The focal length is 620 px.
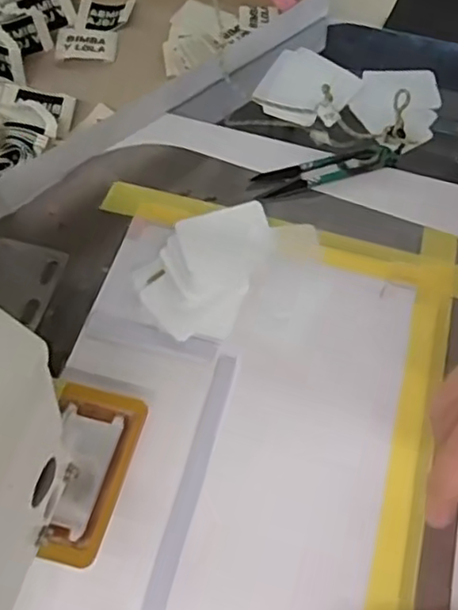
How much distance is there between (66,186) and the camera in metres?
0.450

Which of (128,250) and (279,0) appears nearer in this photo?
(128,250)

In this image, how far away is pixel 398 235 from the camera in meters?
0.425

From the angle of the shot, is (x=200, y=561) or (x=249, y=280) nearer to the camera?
(x=200, y=561)

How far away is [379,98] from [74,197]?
237 mm

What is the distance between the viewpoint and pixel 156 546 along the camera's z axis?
1.218 ft

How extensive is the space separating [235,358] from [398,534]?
0.436 ft

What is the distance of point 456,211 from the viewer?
1.409ft

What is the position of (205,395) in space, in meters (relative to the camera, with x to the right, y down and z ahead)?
(-0.012, 0.051, 0.398)

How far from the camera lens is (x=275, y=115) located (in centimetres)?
46.8

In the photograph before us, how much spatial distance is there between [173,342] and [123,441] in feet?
0.211

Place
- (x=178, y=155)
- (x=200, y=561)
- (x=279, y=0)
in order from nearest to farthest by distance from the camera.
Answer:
1. (x=200, y=561)
2. (x=178, y=155)
3. (x=279, y=0)

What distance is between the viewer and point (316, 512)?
0.376 meters

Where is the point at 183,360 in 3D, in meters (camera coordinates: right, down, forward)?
(-0.026, 0.031, 0.402)

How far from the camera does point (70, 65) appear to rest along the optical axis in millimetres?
492

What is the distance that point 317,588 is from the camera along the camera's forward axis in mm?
359

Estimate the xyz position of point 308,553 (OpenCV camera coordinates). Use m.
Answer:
(0.045, 0.129, 0.367)

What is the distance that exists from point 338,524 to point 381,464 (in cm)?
3.9

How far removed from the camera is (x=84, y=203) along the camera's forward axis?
44.7 cm

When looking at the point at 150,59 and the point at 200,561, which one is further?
the point at 150,59

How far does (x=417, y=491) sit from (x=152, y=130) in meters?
0.302

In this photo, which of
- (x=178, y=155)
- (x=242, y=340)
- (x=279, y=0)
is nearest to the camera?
(x=242, y=340)

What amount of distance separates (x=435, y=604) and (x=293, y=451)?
0.344 ft
